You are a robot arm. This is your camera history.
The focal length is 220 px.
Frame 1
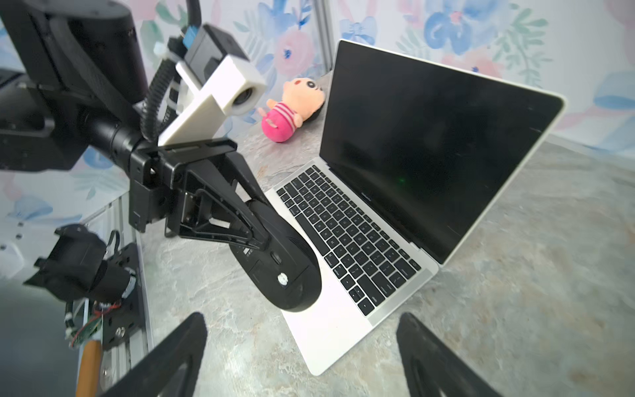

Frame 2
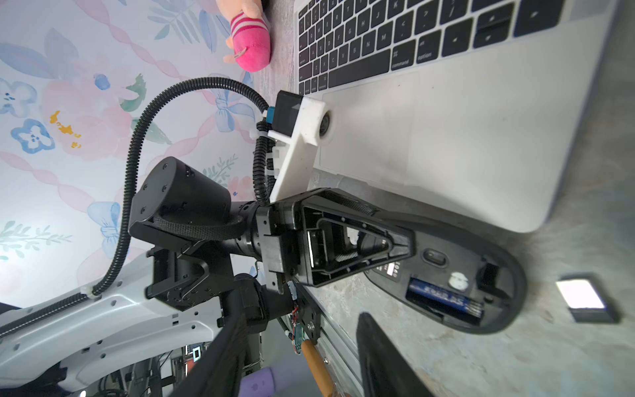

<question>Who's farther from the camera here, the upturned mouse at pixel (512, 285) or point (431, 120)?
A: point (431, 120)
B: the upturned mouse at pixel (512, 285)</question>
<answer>A: point (431, 120)</answer>
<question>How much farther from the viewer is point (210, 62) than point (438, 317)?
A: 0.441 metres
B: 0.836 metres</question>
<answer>A: 0.441 metres</answer>
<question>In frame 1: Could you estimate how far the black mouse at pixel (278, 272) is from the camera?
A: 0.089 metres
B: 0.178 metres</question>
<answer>B: 0.178 metres</answer>
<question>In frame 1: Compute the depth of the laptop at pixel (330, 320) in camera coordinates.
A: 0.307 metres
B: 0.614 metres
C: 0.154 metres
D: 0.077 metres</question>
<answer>A: 0.307 metres</answer>
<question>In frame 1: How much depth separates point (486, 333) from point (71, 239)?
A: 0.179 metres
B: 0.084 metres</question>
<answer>B: 0.084 metres</answer>
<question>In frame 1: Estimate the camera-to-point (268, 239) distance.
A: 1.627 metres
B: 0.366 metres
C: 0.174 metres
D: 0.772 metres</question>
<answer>C: 0.174 metres</answer>
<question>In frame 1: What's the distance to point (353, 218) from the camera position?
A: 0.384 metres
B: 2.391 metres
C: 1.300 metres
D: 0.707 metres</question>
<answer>A: 0.384 metres</answer>
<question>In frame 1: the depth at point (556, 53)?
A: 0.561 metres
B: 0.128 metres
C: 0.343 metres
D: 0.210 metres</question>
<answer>C: 0.343 metres</answer>
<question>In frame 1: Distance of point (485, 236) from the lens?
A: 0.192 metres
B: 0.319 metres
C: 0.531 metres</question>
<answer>B: 0.319 metres</answer>
